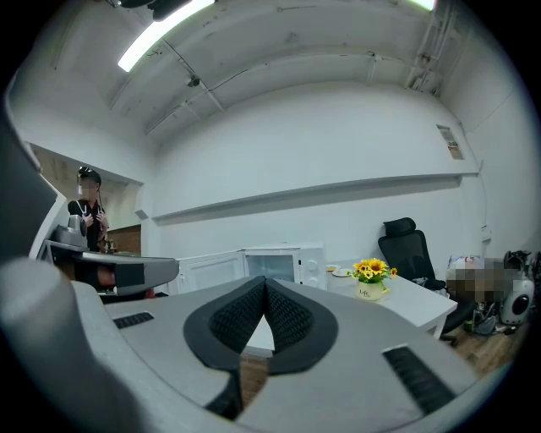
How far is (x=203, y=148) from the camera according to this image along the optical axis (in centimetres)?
162.4

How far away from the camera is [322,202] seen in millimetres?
1222

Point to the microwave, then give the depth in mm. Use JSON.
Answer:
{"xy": [282, 264], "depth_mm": 859}

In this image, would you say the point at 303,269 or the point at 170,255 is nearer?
the point at 303,269

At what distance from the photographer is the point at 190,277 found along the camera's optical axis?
0.425 metres

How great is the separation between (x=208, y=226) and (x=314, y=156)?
4.973 feet

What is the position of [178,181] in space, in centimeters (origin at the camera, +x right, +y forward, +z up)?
(-140.6, 169.6, 52.1)

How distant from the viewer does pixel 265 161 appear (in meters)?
1.294

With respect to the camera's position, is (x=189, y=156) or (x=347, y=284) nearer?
(x=347, y=284)

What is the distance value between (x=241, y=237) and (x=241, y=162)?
85.6 cm

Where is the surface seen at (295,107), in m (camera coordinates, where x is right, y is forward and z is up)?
(0.317, 1.283, 1.322)

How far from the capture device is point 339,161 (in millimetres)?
1074

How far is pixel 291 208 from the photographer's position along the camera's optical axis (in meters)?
1.306

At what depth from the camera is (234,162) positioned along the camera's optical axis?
55.49 inches

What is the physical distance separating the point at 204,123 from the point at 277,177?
5.743 feet

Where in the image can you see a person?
[90,211]

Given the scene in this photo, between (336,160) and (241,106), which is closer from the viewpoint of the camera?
(336,160)

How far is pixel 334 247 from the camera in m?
1.136

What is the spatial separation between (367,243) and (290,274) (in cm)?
85.1
